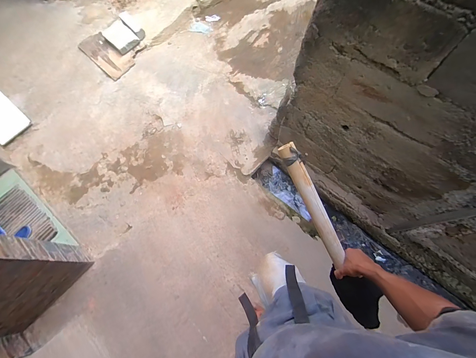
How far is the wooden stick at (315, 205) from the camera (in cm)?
65.1
